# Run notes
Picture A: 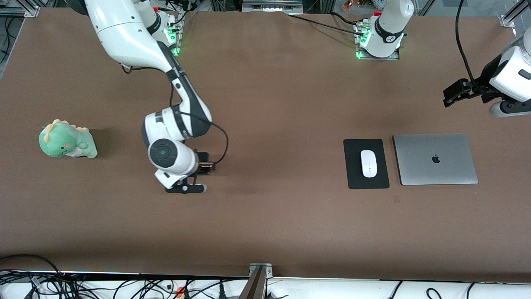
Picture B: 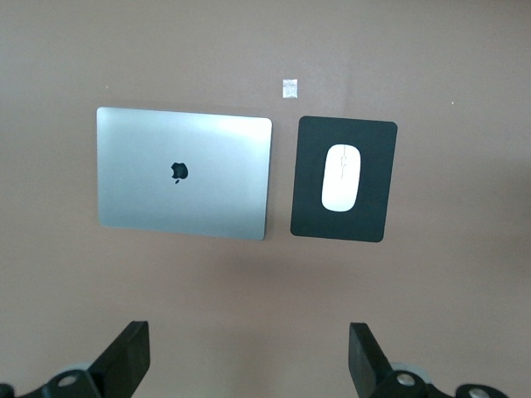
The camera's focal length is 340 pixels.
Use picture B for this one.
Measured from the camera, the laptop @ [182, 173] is 59 centimeters away.
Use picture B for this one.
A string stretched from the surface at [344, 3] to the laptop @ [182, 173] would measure 38 centimeters.
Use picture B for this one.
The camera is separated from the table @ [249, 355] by 65 centimeters.
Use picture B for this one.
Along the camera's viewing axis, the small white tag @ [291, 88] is 56 centimeters out.
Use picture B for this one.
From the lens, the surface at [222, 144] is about 58 centimeters away.
